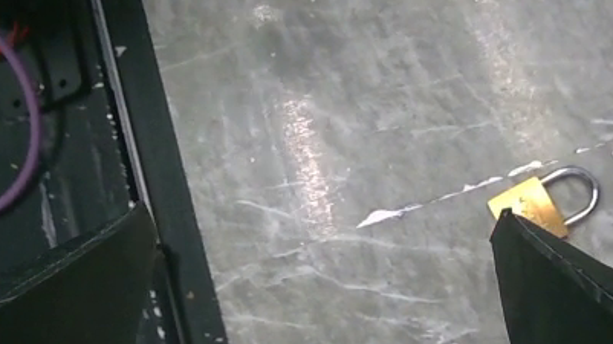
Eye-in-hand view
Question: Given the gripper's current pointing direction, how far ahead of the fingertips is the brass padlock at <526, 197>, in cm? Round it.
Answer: Around 11 centimeters

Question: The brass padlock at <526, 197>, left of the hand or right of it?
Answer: Right

